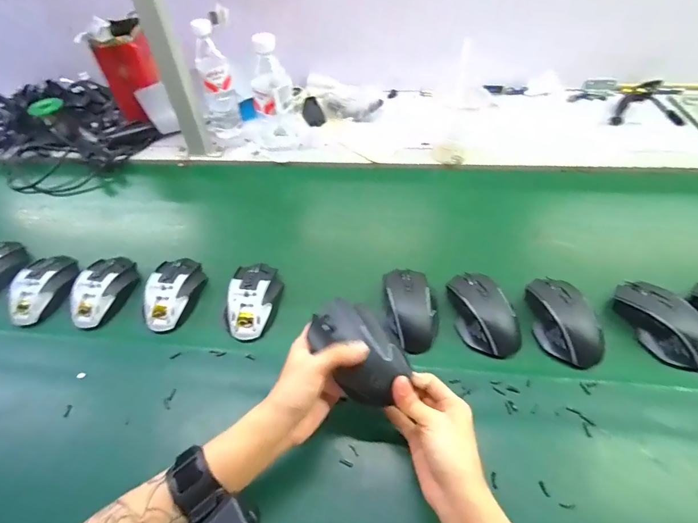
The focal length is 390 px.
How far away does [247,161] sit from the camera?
0.774 metres

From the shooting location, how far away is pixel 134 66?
72.1cm

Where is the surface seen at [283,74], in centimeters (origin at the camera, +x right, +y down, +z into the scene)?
(-11.3, -31.8, 63.7)

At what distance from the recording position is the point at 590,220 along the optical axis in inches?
30.42

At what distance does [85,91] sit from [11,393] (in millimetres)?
757

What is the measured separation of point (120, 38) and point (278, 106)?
34.3 centimetres

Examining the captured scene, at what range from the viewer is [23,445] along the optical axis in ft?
1.398

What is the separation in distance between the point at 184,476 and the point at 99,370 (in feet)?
0.783

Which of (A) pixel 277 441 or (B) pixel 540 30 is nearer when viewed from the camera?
(A) pixel 277 441

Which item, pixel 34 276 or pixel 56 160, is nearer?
pixel 34 276

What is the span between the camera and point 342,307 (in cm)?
40.0

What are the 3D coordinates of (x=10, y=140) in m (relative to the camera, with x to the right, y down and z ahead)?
(-0.797, -0.284, 0.840)

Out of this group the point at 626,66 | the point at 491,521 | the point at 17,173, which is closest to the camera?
the point at 491,521

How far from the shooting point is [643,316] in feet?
1.664

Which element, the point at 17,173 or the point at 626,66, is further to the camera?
the point at 626,66

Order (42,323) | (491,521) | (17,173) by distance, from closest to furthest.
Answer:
1. (491,521)
2. (42,323)
3. (17,173)

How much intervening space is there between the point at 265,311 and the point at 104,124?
26.23 inches

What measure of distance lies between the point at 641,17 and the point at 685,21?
0.074 metres

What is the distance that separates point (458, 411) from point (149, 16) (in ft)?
2.222

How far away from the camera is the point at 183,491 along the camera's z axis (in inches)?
12.98

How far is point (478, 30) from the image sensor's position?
2.843 ft

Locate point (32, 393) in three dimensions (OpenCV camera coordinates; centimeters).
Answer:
(-39.2, 16.2, 46.2)

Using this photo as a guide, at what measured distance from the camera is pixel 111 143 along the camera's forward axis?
2.493 ft
